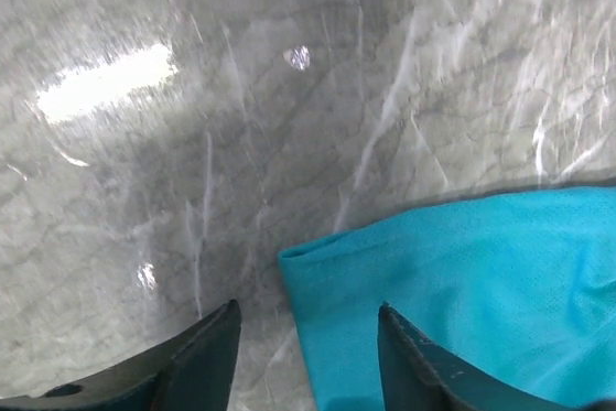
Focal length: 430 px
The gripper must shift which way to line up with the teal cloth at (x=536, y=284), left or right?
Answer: Right
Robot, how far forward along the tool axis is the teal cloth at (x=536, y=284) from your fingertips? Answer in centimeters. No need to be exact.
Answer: 2 centimeters
